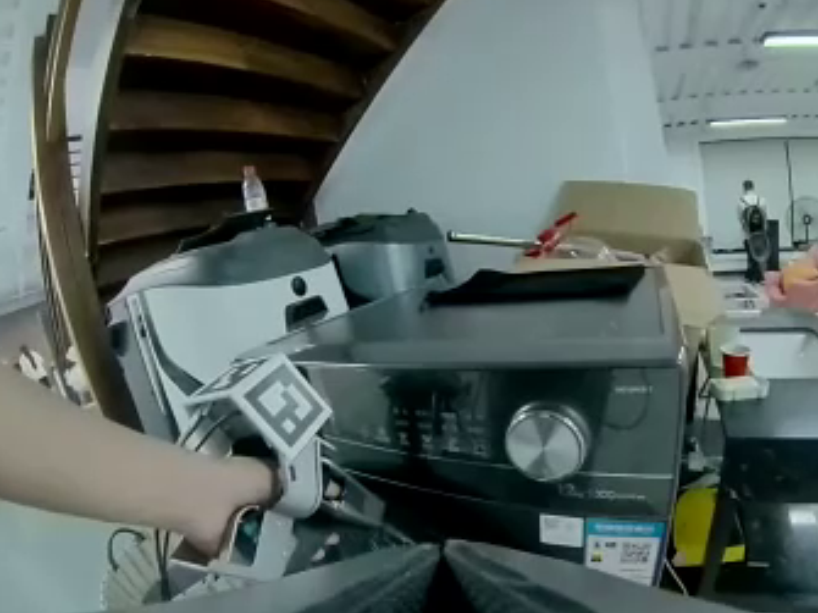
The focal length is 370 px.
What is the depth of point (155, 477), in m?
0.19
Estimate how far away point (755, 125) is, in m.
4.16
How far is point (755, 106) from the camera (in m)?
3.68
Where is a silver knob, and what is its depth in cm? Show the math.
Position in the image: (545, 443)
Edge pixels: (506, 442), (587, 442)
Apparent size = 587 - 506 = 81 px
Real size ≈ 6.4 cm
Distance from the camera = focal length · real size / apparent size = 370 · 6.4 / 81 = 29.2 cm
